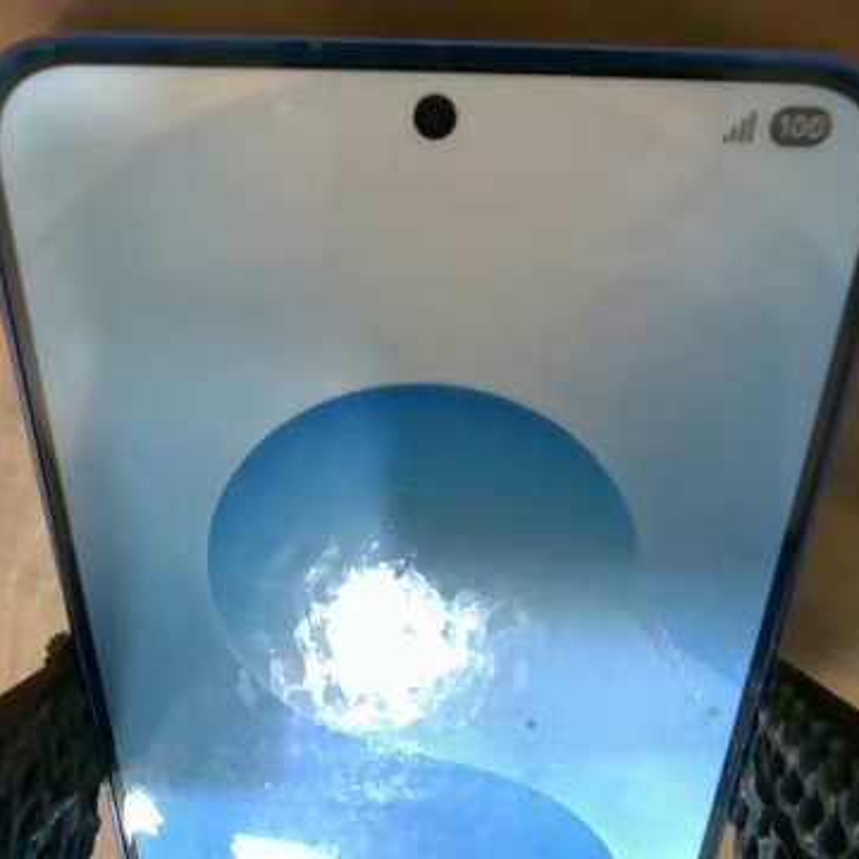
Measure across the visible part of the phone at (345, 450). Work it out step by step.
Physical span ≈ 7.7 cm
Edge pixels: (34, 444), (824, 461)
Span in pixels = √((824 - 34)² + (461 - 444)²) = 790 px
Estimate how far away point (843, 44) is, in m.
0.066
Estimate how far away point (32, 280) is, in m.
0.069
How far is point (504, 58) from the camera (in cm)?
6.2
